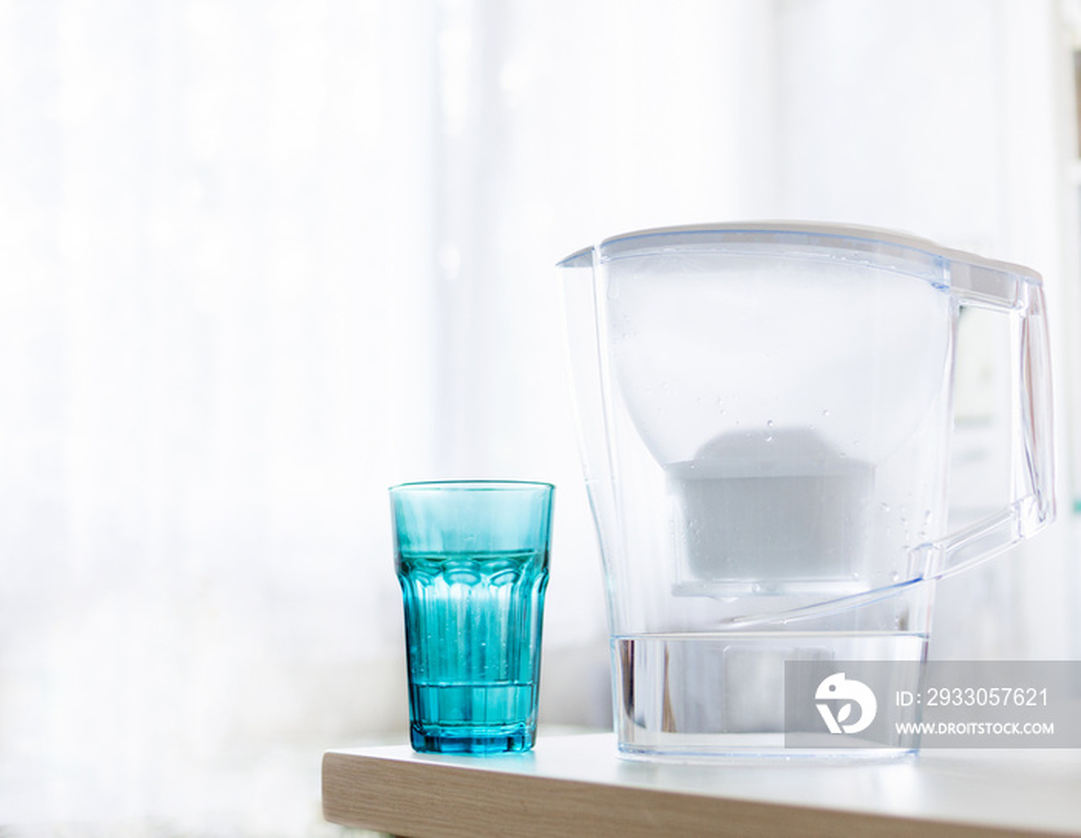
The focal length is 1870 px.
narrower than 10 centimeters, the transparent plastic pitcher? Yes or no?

no

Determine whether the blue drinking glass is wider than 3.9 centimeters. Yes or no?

yes

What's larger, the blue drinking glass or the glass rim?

blue drinking glass

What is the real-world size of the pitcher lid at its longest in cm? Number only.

23.1

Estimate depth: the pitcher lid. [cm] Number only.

89.7

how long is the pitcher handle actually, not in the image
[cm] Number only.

13.6

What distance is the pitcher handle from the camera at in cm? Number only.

92.3

